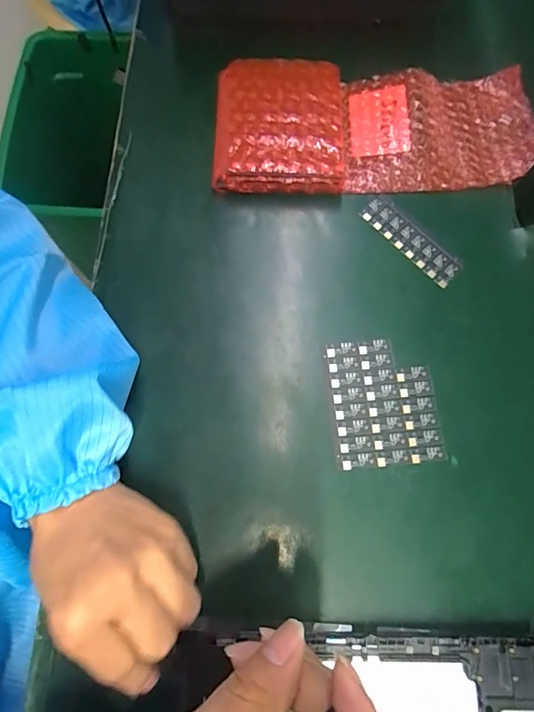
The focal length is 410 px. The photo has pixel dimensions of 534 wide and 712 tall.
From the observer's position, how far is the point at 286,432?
295 mm

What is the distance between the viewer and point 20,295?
262 mm

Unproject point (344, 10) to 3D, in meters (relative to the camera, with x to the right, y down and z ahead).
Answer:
(0.068, -0.301, 0.369)

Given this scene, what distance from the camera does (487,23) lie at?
0.38 metres

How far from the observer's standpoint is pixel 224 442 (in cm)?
29.0

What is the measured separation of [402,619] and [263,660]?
0.15m

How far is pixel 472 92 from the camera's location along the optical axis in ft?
1.26

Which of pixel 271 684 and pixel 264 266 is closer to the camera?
pixel 271 684

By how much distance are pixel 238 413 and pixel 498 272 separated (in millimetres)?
236

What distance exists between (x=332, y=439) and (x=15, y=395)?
20.0 cm

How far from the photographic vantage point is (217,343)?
1.028 ft

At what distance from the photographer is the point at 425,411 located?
29.7 centimetres

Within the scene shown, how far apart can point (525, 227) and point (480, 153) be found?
0.08 m

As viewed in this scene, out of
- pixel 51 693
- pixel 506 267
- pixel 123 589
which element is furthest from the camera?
pixel 506 267

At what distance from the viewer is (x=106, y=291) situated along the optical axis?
0.32 meters

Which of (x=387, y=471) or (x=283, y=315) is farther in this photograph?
(x=283, y=315)

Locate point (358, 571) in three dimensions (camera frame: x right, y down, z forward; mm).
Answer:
(61, 145, 268)

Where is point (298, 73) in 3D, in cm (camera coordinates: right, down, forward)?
(2.7, -24.3, 36.2)

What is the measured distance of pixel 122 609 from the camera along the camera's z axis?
196 mm

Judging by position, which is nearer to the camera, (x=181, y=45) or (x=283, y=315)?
(x=283, y=315)

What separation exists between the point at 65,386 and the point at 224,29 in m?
0.37

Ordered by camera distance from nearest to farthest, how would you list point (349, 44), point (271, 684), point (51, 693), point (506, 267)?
1. point (271, 684)
2. point (51, 693)
3. point (506, 267)
4. point (349, 44)

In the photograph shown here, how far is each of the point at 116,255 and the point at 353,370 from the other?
0.685ft
